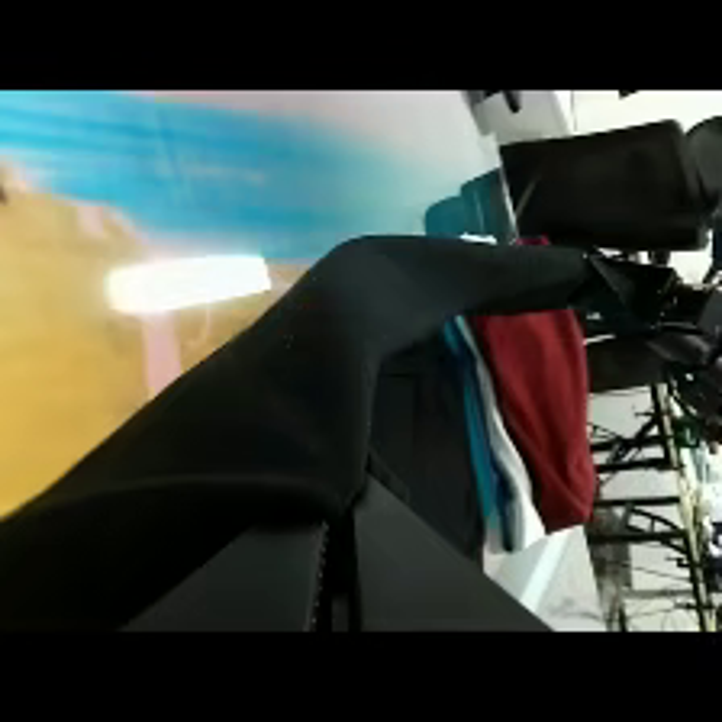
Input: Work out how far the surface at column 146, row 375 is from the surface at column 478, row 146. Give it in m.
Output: I get 0.764 m.
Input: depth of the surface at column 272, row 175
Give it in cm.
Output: Approximately 54.1 cm.
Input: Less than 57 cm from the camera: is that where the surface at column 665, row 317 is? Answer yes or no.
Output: No
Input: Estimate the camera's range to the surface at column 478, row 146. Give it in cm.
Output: I'd estimate 103.3 cm.
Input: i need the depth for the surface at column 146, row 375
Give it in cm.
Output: About 39.4 cm from the camera.
